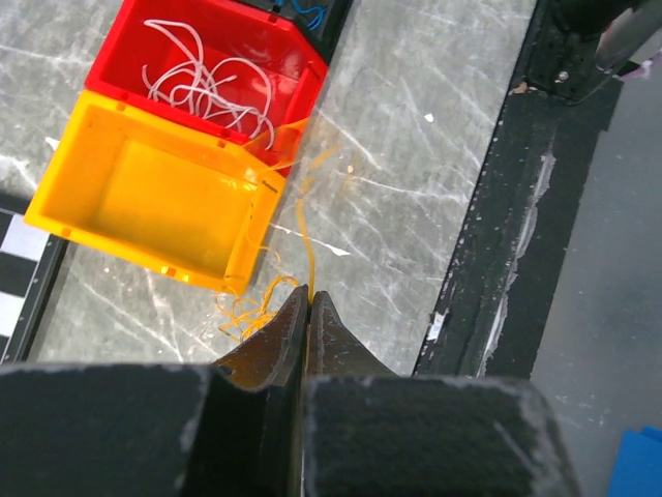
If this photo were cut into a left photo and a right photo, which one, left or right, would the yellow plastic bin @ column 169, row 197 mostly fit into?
left
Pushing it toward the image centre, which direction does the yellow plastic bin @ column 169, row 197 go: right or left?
right
